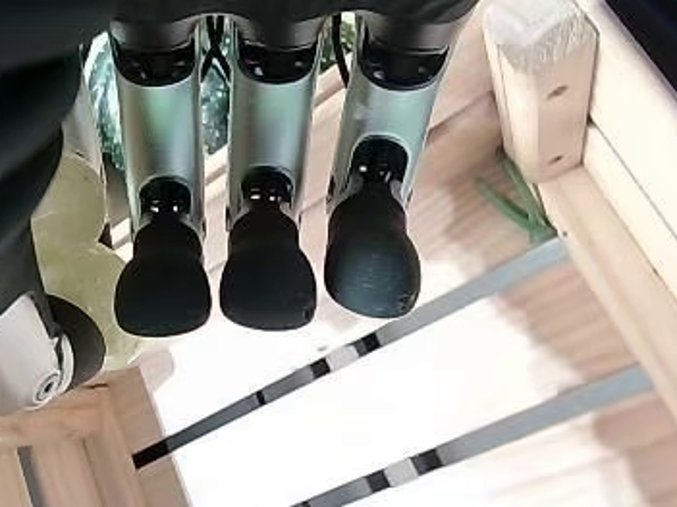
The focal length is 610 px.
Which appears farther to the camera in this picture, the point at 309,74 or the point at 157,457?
the point at 157,457

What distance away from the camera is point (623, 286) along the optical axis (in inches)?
11.37

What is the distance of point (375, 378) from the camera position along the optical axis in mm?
351

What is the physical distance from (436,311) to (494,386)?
0.050 metres

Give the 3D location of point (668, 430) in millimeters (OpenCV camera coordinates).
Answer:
(151, 85, 310)

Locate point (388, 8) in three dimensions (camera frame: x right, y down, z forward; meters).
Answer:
(0.006, -0.034, 0.098)

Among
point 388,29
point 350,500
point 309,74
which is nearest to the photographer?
point 388,29

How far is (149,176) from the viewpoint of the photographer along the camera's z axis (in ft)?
0.441

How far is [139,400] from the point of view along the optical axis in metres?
0.383

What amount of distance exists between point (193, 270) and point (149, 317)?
0.014 metres

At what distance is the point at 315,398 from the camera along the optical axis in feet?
1.169

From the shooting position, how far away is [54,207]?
0.395 feet

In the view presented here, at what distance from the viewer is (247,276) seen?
0.122m

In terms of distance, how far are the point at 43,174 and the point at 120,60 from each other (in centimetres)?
7.1

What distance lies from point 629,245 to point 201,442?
250mm

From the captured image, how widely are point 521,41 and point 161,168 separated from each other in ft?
0.456

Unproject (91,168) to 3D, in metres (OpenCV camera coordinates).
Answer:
(-0.054, -0.019, 0.132)

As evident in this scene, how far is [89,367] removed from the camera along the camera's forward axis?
0.124m

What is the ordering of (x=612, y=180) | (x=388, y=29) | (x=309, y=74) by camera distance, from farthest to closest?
1. (x=612, y=180)
2. (x=309, y=74)
3. (x=388, y=29)

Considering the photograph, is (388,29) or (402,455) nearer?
(388,29)

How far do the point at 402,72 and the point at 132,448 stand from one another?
0.339 m

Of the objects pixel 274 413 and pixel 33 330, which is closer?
pixel 33 330

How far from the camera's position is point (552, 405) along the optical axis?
1.071 feet
